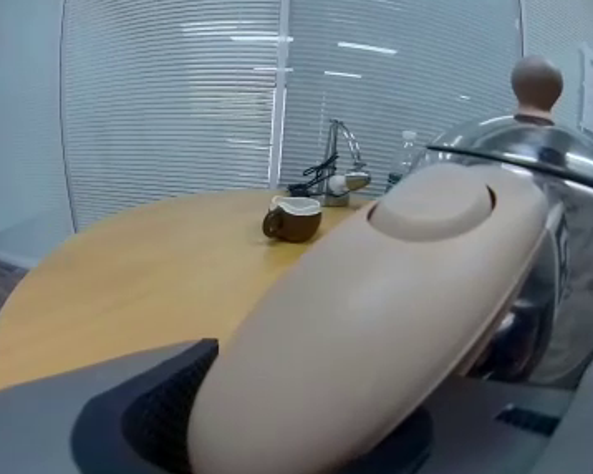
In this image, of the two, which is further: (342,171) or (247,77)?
(247,77)

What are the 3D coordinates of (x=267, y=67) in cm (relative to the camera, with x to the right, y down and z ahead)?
(-8.9, -63.4, 81.4)

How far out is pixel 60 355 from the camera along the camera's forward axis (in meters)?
0.15

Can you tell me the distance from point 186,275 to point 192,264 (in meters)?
0.03

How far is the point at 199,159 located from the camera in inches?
36.63

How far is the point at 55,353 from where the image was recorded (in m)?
0.15

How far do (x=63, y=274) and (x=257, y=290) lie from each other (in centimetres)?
26.9

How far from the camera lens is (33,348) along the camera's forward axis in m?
0.14

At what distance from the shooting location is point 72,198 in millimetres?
953

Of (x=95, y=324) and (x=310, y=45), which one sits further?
(x=310, y=45)

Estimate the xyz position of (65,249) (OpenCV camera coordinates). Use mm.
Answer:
(-374, 25, 304)

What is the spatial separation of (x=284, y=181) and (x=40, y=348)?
0.92m

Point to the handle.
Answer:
(383, 317)

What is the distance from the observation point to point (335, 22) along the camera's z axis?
0.76m

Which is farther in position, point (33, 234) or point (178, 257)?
point (33, 234)

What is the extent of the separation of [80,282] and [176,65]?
0.93 meters

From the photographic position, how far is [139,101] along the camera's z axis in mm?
820

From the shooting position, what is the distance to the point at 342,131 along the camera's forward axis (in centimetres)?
67.9
